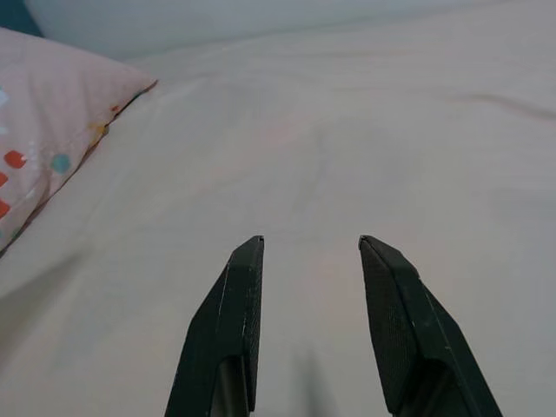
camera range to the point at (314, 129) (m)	0.439
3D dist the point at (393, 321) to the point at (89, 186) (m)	0.461
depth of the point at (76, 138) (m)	0.500
